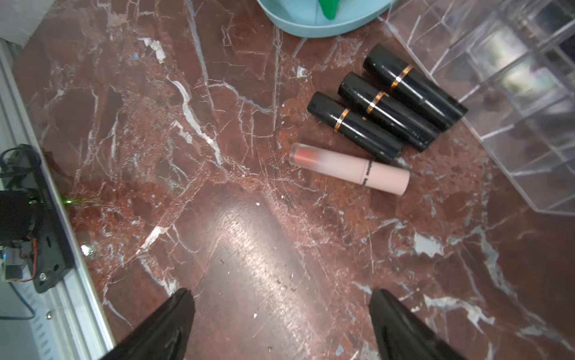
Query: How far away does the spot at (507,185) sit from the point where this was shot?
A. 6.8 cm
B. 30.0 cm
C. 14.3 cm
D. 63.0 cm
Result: C
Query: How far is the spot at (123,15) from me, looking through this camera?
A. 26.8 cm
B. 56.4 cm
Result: A
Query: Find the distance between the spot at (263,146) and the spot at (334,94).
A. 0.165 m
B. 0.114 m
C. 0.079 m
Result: C
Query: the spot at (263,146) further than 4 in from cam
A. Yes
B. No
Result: A
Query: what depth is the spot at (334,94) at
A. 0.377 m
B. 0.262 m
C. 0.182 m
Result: C
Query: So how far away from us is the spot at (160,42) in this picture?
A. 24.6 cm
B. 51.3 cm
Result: A
